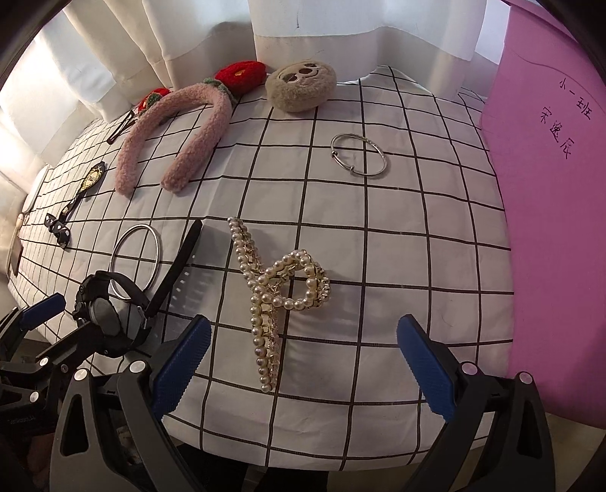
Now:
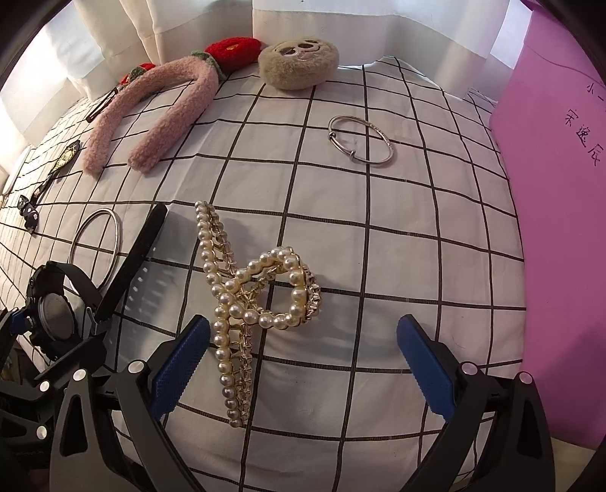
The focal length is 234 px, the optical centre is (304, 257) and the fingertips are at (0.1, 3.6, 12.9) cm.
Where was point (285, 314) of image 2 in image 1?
[302, 298]
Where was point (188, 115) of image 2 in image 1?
[210, 141]
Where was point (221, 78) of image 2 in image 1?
[233, 102]
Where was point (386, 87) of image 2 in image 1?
[381, 100]
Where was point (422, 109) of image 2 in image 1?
[414, 119]
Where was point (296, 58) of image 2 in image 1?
[298, 84]
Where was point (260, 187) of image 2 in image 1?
[277, 201]
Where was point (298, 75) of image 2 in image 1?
[301, 100]
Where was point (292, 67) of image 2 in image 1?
[295, 93]
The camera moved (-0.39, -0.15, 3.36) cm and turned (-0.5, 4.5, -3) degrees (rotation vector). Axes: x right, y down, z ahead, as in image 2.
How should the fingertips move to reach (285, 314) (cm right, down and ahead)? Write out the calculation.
In image 1: (302, 298)
Lens distortion: small
Without the rotation = (302, 298) rotated by (0.5, -4.5, 3) degrees = (281, 295)
Disparity in y = 295 − 314 = -19 px
Pixels from centre = 295 − 257 = 38 px
Depth = (focal length × move down − pixels from centre × move ahead) ÷ disparity = (234 × (-0.15) − 38 × 3.36) ÷ (-19) = (-35.1 − 127.68) ÷ (-19) = -162.78 ÷ (-19) = 8.6 cm
Right of the camera = (x − centre x) × depth ÷ focal length = (285 − 304) × 8.6 ÷ 234 = -0.7 cm
Down from the camera = (y − centre y) × depth ÷ focal length = (314 − 257) × 8.6 ÷ 234 = 2.1 cm
Offset = (right, down, depth) − fingertips = (-0.7, 2.1, 8.6) − (0.1, 3.6, 12.9) = (-0.8, -1.5, -4.3) cm
Between the fingers? no
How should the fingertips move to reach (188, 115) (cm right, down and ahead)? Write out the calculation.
In image 1: (210, 141)
Lens distortion: too large to triangulate
Depth ≈ 14.1 cm
Right of the camera ≈ -9.0 cm
Down from the camera ≈ -11.1 cm
Offset = (right, down, depth) − fingertips = (-9.0, -11.1, 14.1) − (0.1, 3.6, 12.9) = (-9.1, -14.7, 1.2) cm
Between the fingers? no
